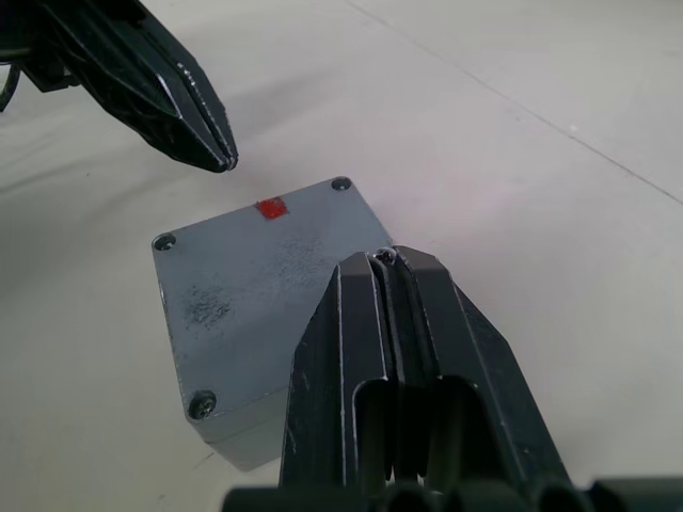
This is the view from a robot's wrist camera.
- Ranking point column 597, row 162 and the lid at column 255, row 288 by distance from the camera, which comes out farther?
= point column 597, row 162
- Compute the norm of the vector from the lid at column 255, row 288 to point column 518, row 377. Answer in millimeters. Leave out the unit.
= 87
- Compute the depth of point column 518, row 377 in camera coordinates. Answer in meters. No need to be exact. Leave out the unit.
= 0.06
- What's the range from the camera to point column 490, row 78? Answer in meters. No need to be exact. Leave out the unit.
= 0.31
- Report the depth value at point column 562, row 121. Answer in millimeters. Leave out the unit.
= 274
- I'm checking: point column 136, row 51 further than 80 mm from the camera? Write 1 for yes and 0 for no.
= 1
